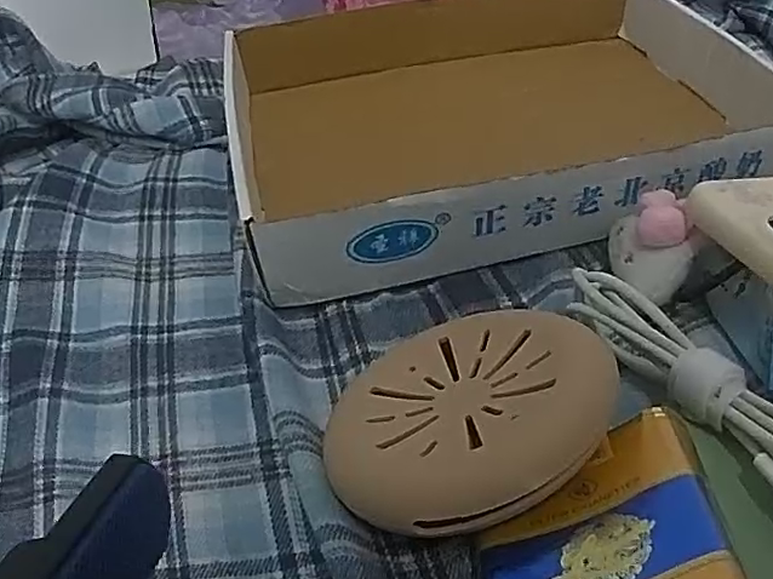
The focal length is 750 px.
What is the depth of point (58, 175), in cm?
30.9
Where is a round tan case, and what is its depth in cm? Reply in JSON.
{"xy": [469, 423], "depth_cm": 17.9}
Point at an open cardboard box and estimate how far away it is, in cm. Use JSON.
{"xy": [519, 178], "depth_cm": 24.9}
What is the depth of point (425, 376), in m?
0.202
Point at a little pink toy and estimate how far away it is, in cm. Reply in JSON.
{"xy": [656, 241], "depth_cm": 24.0}
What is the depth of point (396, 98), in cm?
37.5
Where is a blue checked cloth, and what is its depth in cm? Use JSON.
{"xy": [21, 325], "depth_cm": 24.6}
